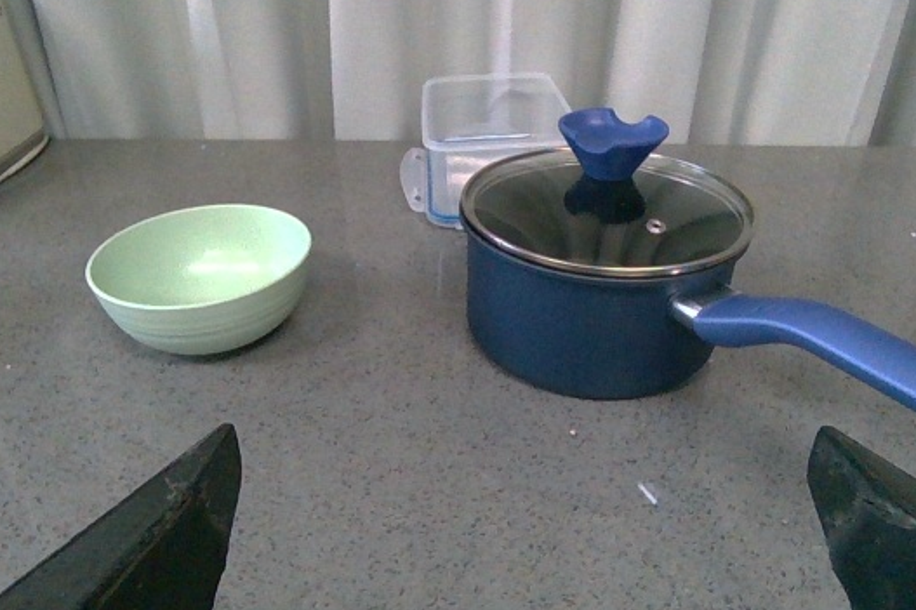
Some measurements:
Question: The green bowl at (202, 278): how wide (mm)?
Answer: 119 mm

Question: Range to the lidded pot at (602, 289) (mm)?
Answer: 349 mm

